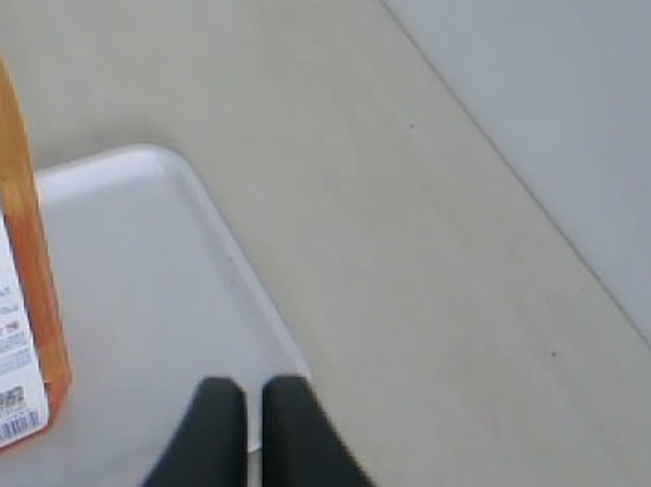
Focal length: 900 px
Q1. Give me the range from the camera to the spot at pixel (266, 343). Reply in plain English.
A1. It's roughly 46 cm from the lens.

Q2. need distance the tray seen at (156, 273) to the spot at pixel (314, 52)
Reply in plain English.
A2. I'd say 21 cm.

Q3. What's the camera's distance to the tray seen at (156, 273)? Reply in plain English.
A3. Looks like 48 cm.

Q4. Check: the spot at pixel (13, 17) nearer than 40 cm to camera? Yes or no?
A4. no

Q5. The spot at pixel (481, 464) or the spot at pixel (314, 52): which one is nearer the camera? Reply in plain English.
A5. It looks like the spot at pixel (481, 464) is nearer.

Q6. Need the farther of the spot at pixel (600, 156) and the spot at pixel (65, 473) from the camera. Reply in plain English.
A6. The spot at pixel (600, 156), by depth.

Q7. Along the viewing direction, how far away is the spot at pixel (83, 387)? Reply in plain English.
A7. Estimated at 44 cm.

